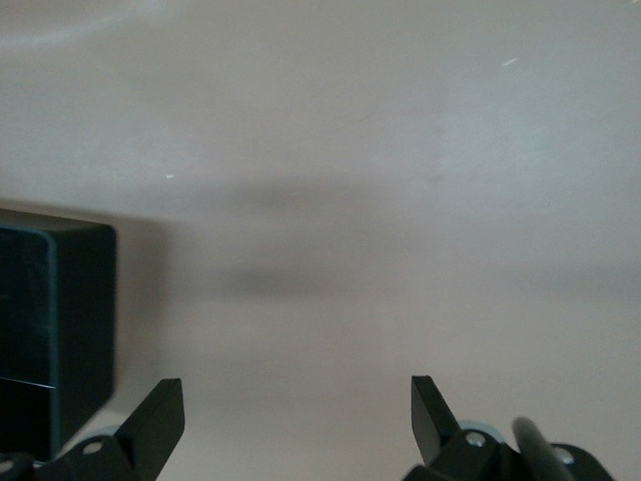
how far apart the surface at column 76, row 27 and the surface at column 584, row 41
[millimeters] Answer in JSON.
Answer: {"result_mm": 513}
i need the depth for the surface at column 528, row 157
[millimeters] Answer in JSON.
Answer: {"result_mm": 375}
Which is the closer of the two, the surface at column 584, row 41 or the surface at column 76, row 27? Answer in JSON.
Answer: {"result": "surface at column 584, row 41"}
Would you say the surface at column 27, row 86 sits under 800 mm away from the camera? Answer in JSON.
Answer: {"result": true}
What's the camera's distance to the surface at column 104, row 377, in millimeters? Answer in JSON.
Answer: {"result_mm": 439}
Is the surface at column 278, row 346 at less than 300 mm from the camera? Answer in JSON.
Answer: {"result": false}
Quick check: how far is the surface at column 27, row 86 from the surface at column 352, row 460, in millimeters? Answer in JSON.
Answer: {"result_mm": 570}
